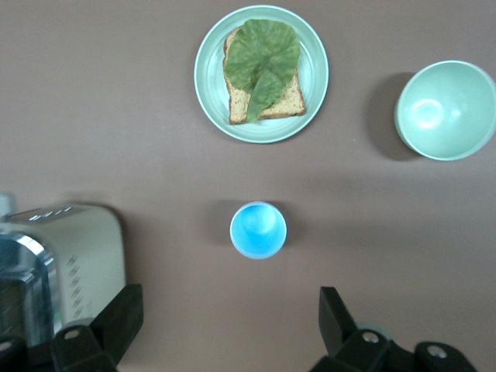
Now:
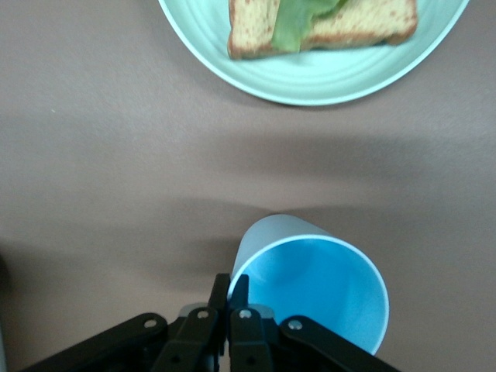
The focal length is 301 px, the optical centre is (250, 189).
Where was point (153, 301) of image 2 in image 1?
[195, 239]
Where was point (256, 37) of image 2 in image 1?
[240, 116]
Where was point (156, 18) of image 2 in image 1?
[197, 108]
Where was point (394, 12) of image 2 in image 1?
[294, 105]
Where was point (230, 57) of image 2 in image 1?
[229, 123]
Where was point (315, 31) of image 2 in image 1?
[264, 113]
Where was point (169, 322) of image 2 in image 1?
[203, 249]
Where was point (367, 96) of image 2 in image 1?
[291, 137]
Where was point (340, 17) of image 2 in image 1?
[273, 107]
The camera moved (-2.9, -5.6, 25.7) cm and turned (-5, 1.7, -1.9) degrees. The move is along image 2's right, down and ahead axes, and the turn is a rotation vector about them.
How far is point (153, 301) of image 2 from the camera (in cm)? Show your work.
Same point in image 1: (195, 239)
Lens distortion: small
Without the rotation = (195, 239) rotated by (5, -1.7, 1.9) degrees = (185, 211)
Parallax in y = 211 - 301 = -90 px
Pixels from centre = 211 - 189 = 22 px
Depth = (focal length · move down - pixels from centre · move ahead) / parallax = (301 · (-5.6) - 22 · 25.7) / (-90) = (-1685.6 - 565.4) / (-90) = -2251 / (-90) = 25.0 cm
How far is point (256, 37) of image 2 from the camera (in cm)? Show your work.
Same point in image 1: (240, 116)
Lens distortion: small
Without the rotation = (240, 116) rotated by (5, -1.7, 1.9) degrees = (234, 87)
Parallax in y = 87 - 37 = 50 px
Pixels from centre = 87 - 189 = -102 px
Depth = (focal length · move down - pixels from centre · move ahead) / parallax = (301 · (-5.6) - (-102) · 25.7) / 50 = (-1685.6 - (-2621.4)) / 50 = 935.8 / 50 = 18.7 cm
